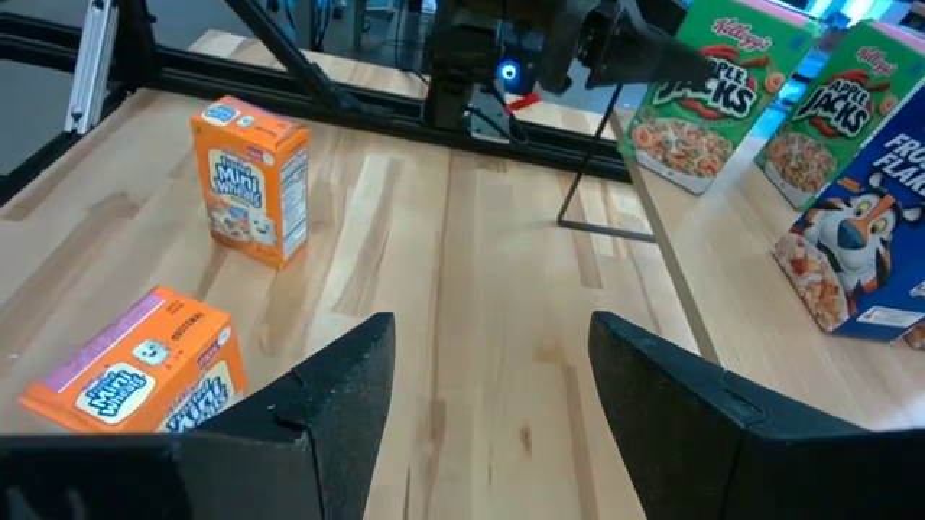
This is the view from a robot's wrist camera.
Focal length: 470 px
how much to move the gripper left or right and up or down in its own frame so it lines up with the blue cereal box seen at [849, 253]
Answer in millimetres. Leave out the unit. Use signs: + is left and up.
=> -207, -33
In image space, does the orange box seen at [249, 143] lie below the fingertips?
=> no
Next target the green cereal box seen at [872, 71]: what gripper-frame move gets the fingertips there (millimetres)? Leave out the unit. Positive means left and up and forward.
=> -272, 64, 249
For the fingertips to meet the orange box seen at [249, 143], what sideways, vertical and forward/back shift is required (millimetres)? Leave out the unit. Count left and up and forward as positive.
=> 161, 16, 243
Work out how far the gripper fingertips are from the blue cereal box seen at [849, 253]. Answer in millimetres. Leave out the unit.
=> 258
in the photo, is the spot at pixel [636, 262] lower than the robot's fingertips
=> no
